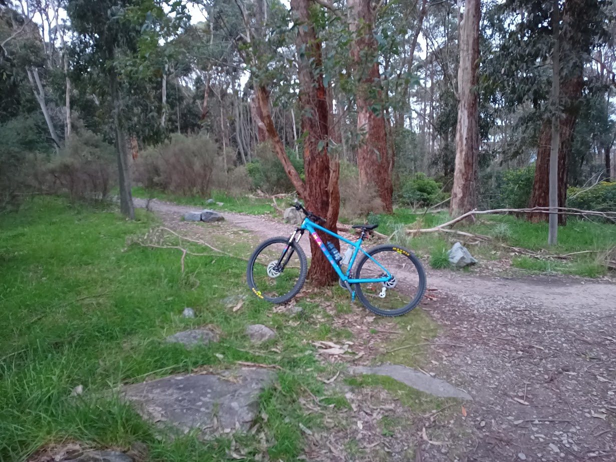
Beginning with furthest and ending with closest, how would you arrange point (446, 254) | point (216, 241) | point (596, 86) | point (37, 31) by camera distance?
point (37, 31), point (596, 86), point (216, 241), point (446, 254)

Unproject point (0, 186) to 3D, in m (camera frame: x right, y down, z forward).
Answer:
(-6.51, -0.93, 9.42)

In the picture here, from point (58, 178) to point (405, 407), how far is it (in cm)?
1428

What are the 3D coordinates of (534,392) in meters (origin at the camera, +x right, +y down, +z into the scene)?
(1.83, 1.30, 3.59)

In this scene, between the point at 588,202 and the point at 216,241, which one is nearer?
the point at 216,241

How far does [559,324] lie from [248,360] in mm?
3550

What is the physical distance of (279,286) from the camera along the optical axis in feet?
18.0

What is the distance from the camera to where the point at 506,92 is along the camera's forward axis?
35.7 ft

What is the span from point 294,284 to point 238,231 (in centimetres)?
532

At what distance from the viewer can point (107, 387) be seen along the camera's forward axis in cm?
325

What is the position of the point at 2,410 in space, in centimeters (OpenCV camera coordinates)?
(-192, 113, 280)

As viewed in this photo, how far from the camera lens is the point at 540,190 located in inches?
481

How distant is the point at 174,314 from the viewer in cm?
470

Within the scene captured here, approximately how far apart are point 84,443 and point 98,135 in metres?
16.7

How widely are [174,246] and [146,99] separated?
20.4ft

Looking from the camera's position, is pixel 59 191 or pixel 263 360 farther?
pixel 59 191

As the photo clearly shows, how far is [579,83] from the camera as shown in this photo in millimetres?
11289

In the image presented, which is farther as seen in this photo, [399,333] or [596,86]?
[596,86]

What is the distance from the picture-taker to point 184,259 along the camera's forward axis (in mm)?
6871

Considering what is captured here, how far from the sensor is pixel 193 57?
5566 mm

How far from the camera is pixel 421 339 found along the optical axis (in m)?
4.44

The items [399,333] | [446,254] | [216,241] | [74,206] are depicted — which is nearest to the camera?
[399,333]

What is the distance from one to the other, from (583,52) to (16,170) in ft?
41.9
